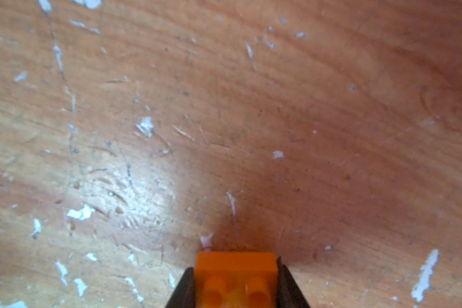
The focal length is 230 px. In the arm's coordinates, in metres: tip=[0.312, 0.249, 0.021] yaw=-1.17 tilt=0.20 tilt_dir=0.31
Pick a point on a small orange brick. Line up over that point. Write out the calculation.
Small orange brick: at (236, 299)
Spot straight below the gripper: (237, 278)
Error right in the image ≈ -0.001 m
Error up in the image ≈ 0.001 m
Image right, in the arm's axes = (cos(yaw), sin(yaw)) = (cos(-1.17), sin(-1.17)) = (0.390, -0.921)
Image up, in the arm's axes = (-sin(yaw), cos(yaw)) = (0.921, 0.390)
Move = error right × image right + error up × image up = -0.001 × (0.390, -0.921) + 0.001 × (0.921, 0.390) = (0.001, 0.001) m
New position = tip + move = (0.312, 0.249) + (0.001, 0.001) = (0.313, 0.250) m
Distance to move = √(0.001² + 0.001²) = 0.001 m
Lined up to begin with (within 0.02 m)? 0.001 < 0.02, so yes
